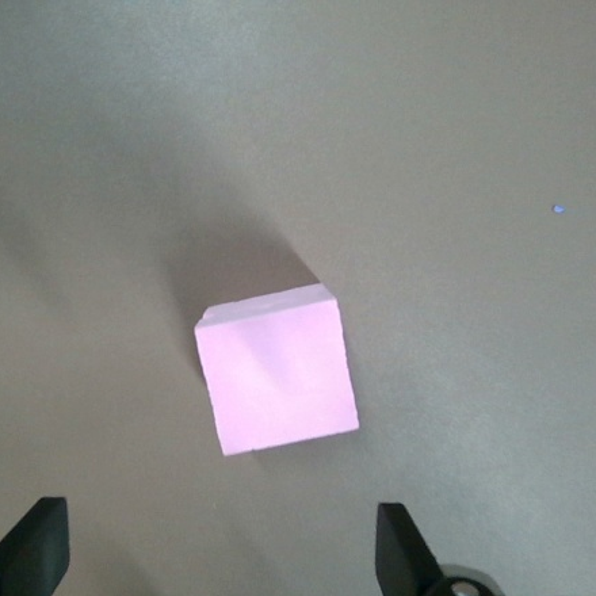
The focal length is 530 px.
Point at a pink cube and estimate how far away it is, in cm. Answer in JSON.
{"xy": [277, 373], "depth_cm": 22.6}
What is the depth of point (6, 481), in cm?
30.6
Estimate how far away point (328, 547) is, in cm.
30.7
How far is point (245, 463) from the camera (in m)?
0.298
